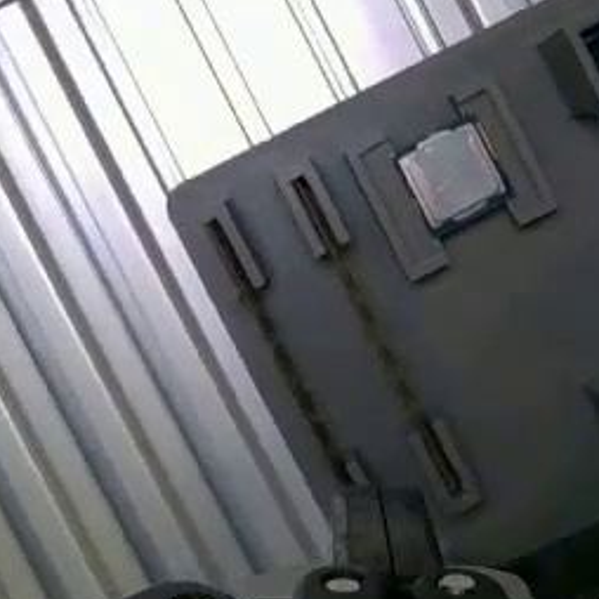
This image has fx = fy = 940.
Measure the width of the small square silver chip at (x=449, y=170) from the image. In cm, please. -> approx. 3.2 centimeters
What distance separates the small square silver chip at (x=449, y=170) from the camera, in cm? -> approx. 35.6 centimeters
